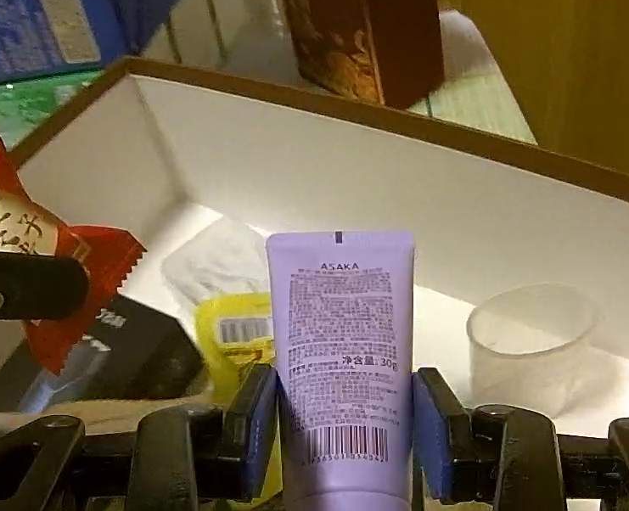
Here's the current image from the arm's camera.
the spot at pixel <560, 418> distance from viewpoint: 11.3 inches.
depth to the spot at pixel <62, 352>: 7.7 inches.
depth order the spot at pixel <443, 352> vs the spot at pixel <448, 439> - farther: The spot at pixel <443, 352>.
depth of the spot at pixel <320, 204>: 13.9 inches.
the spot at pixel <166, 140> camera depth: 15.6 inches.
